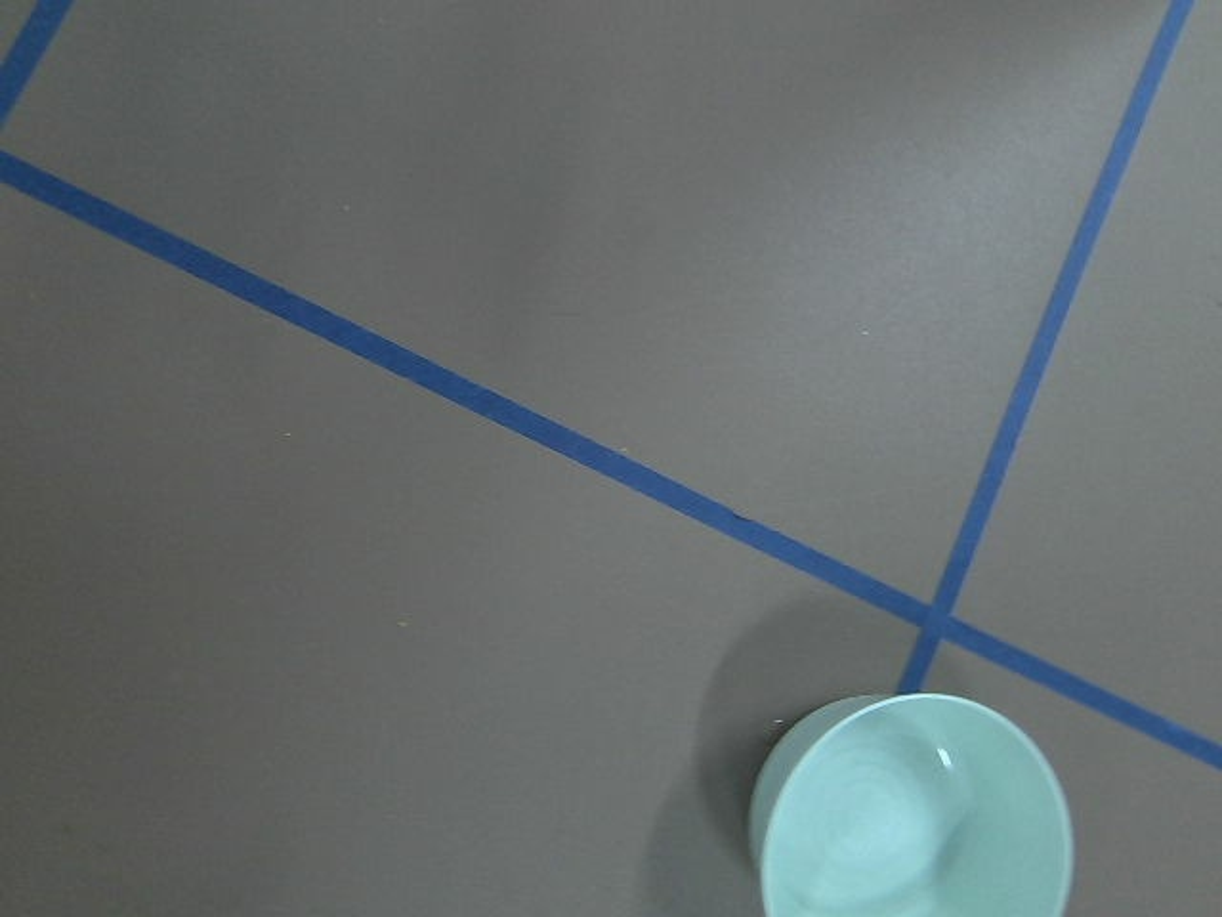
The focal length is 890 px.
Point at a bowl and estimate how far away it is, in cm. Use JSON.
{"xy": [909, 803], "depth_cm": 35.4}
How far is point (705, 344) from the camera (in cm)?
35.1
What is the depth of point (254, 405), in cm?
32.1
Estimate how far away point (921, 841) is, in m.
0.355
